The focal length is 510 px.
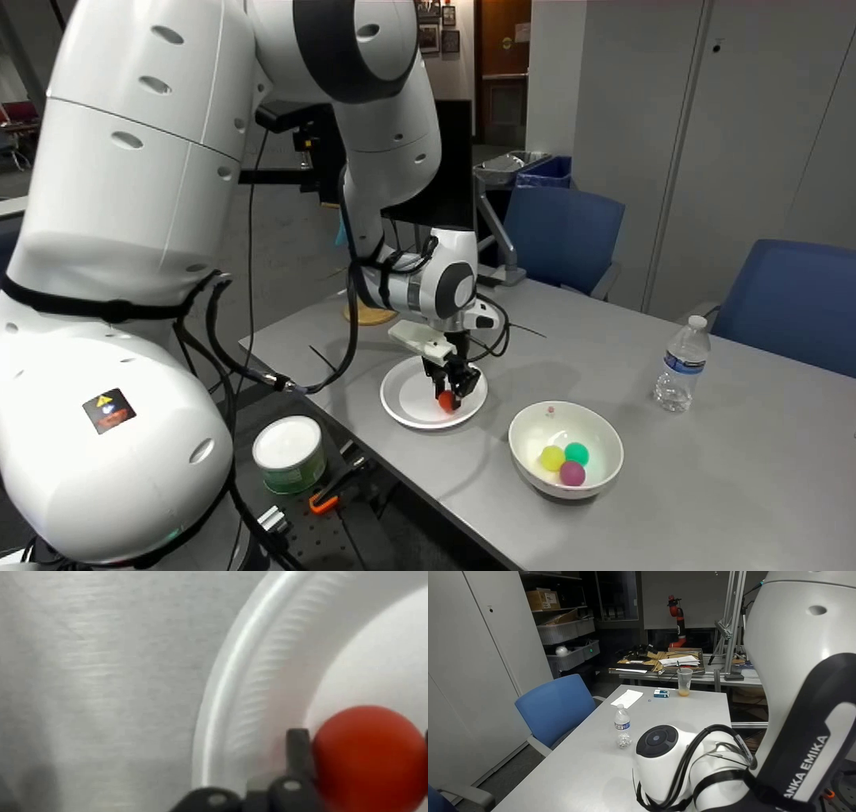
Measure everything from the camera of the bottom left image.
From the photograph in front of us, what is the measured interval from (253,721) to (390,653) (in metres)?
0.056

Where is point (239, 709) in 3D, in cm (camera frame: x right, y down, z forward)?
(0.9, 0.6, 17.1)

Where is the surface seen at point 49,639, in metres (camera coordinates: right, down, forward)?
(-0.062, -0.019, 0.202)

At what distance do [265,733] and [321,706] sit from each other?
0.024 meters

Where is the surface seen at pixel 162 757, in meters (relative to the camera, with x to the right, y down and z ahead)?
(-0.020, 0.026, 0.204)

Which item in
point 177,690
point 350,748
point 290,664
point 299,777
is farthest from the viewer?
point 177,690

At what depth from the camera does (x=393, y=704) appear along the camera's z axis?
183 mm

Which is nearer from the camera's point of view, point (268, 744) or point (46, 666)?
point (268, 744)

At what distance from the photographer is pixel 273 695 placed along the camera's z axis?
0.572 ft

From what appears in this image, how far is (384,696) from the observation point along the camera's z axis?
183mm

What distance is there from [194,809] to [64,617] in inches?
4.40

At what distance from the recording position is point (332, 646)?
178 millimetres

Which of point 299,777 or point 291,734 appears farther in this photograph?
point 291,734

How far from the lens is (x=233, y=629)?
0.165 m

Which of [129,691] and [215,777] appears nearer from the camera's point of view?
[215,777]

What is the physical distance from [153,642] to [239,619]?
44 millimetres

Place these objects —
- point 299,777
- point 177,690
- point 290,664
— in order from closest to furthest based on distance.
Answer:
point 299,777 < point 290,664 < point 177,690

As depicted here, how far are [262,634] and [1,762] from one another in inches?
4.80

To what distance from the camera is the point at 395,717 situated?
0.155 m

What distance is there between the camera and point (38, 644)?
203 mm

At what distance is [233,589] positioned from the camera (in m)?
0.187

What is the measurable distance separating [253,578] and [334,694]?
52 millimetres

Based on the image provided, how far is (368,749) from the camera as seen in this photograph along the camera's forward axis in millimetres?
147
